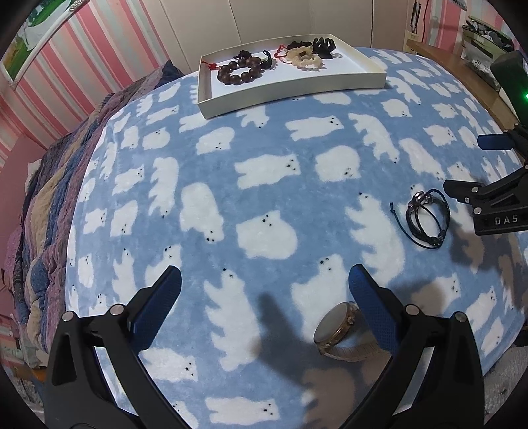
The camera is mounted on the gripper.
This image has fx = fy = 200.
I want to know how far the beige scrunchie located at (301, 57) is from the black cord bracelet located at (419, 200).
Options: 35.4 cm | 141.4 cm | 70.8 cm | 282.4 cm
35.4 cm
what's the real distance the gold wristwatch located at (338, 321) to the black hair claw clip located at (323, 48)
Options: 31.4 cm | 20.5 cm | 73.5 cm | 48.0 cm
48.0 cm
